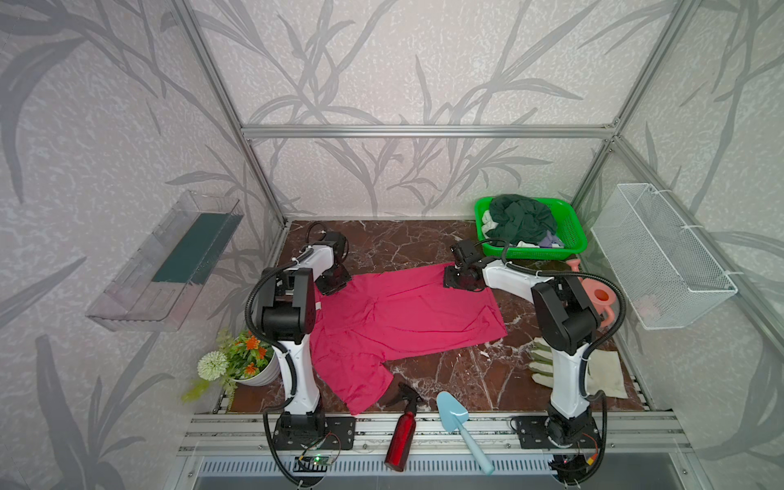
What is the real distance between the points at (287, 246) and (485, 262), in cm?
77.8
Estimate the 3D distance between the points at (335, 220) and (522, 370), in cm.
87.3
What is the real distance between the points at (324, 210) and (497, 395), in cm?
92.4
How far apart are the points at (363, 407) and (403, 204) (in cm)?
74.8
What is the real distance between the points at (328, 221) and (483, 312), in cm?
71.9
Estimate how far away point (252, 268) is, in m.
1.078
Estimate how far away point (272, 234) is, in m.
1.231
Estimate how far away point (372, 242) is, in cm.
117.1
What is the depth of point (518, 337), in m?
0.922
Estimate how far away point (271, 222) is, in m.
1.223
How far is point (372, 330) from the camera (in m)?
0.933
